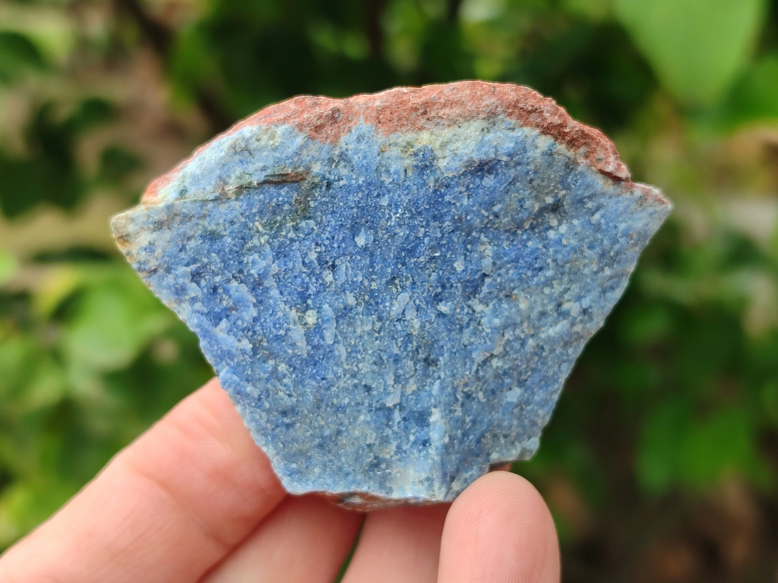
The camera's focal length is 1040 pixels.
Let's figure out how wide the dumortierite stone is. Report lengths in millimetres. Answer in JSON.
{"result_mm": 65}

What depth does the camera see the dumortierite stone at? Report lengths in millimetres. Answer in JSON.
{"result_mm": 134}

